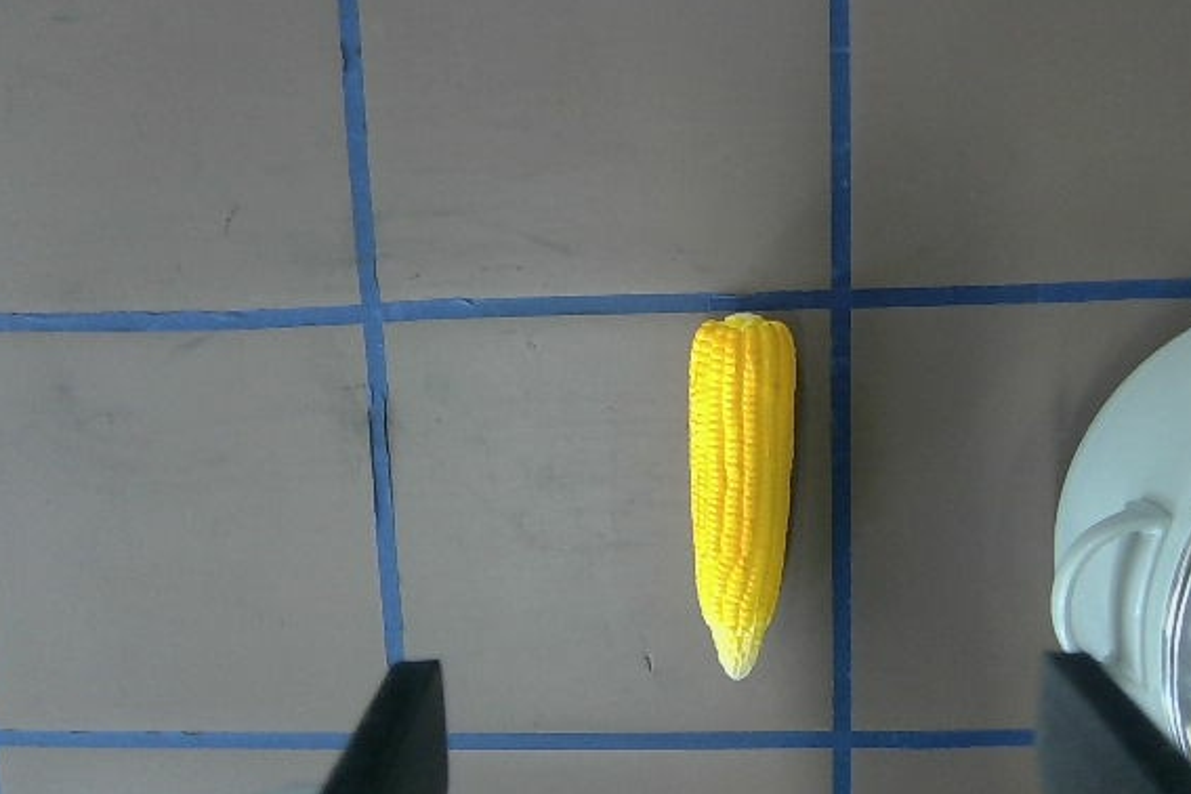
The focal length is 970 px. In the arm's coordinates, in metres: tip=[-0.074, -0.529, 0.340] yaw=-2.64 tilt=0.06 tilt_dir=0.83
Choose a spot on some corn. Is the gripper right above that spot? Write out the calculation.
Corn: pixel (742, 364)
Going straight down, the gripper lands at: (720, 375)
Gap right in the picture ~ 0.011 m
Gap up in the picture ~ 0.005 m
Picture right, in the arm's axes = (cos(yaw), sin(yaw)) = (cos(-2.64), sin(-2.64)) = (-0.877, -0.481)
Picture up, in the arm's axes = (-sin(yaw), cos(yaw)) = (0.481, -0.877)
Move = gap right * picture right + gap up * picture up = 0.011 * (-0.877, -0.481) + 0.005 * (0.481, -0.877) = (-0.007, -0.010) m
New position = tip + move = (-0.074, -0.529) + (-0.007, -0.010) = (-0.081, -0.539) m
Distance to move = sqrt((-0.007)**2 + (-0.010)**2) = 0.012 m
Lined up (within 0.02 m)? 0.012 < 0.02, so yes
